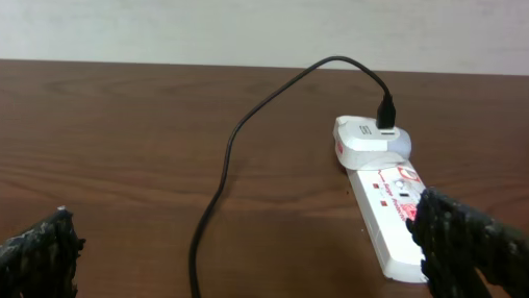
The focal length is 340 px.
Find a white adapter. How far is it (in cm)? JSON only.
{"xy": [374, 150], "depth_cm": 32.1}
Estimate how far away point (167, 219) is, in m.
0.312
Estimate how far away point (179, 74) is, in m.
0.589
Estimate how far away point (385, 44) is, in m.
0.583
